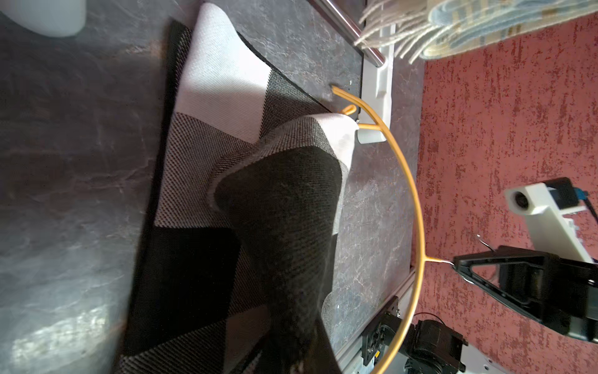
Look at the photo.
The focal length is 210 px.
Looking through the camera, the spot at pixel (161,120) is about 14.8 cm away.
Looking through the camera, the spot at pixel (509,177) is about 57.8 cm away.
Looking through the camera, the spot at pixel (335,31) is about 29.7 cm away.
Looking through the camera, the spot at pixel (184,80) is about 15.1 cm away.
